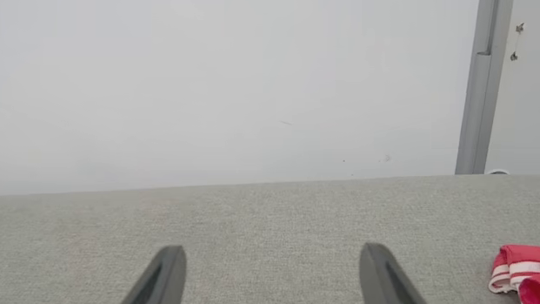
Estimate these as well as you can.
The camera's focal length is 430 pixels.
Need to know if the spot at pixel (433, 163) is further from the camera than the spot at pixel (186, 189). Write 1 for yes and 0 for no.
1
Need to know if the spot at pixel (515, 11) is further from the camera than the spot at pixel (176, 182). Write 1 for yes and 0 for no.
0
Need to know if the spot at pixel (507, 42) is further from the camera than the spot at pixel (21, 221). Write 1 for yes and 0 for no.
1
